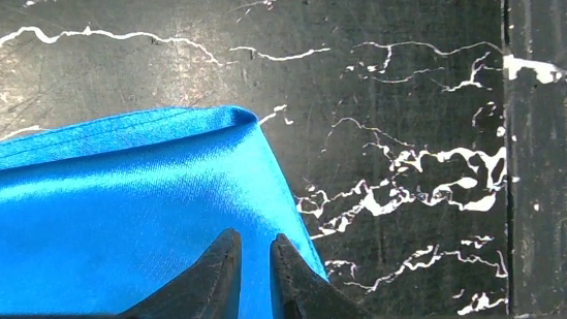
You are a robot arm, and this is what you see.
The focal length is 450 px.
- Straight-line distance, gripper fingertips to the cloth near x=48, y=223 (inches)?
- 3.4in.
